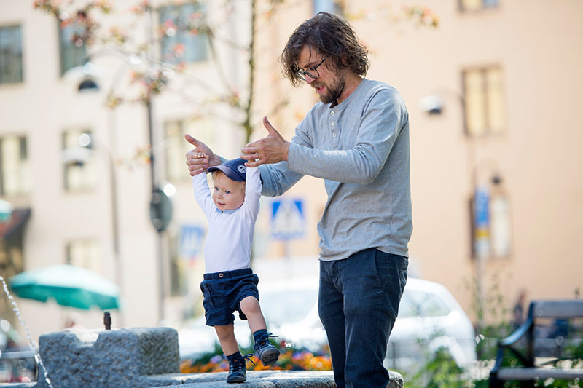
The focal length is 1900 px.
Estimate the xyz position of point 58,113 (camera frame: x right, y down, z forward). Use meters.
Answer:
(-6.90, -2.38, 56.28)

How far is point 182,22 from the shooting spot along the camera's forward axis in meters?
21.4

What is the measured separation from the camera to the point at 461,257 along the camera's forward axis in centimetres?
5053

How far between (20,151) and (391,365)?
3867cm

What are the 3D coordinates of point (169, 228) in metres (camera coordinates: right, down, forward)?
(-3.37, 0.97, 52.44)

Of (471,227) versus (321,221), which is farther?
(471,227)

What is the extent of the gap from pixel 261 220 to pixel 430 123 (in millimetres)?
5423

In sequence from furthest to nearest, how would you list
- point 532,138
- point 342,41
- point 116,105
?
1. point 532,138
2. point 116,105
3. point 342,41

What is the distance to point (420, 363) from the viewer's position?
17812 millimetres

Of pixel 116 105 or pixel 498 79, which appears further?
pixel 498 79

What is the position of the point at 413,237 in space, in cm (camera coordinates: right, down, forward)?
(338, 121, 5256)

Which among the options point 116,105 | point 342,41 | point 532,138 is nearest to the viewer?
point 342,41

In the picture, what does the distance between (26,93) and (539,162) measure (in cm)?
1625

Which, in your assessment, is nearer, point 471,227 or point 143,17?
point 143,17

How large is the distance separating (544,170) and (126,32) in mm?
30444

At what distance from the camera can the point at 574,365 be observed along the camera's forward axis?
14.4 m

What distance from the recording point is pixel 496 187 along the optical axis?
5119 centimetres

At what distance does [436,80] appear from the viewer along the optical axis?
170ft

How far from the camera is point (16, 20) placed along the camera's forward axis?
57.3 metres

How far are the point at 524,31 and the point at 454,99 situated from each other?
8.54ft

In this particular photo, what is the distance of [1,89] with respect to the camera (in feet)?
189

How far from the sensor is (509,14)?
51000 mm

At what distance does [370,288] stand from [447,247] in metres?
43.5
